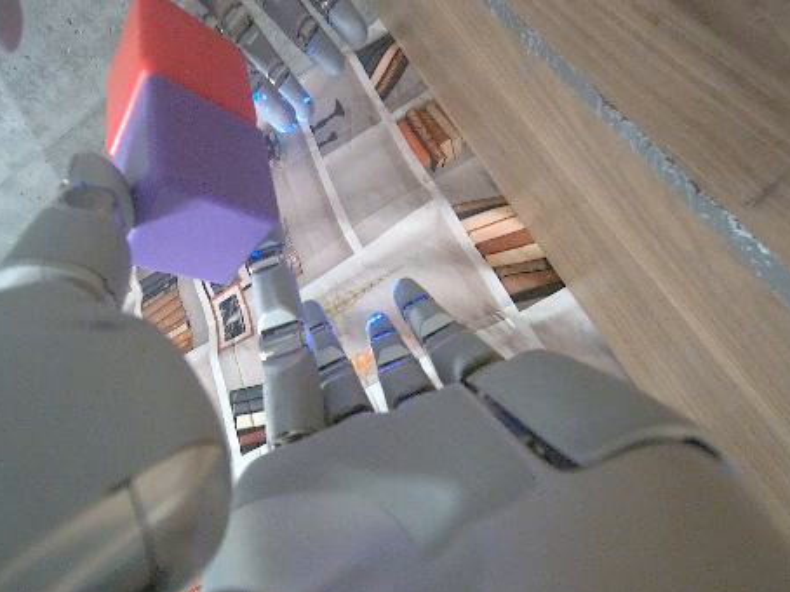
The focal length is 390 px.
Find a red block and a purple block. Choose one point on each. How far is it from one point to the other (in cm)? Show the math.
Red block: pixel (171, 46), depth ≈ 13.4 cm
Purple block: pixel (190, 155), depth ≈ 11.9 cm
Offset in the image plane ≈ 4.3 cm
Depth offset = 13.4 − 11.9 = 1.5 cm
Straight-line distance = √(offset in the image plane² + depth offset²) = √(4.3² + 1.5²) = 4.6 cm
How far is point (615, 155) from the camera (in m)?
0.29
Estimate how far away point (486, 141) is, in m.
0.53
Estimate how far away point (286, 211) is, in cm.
73.4
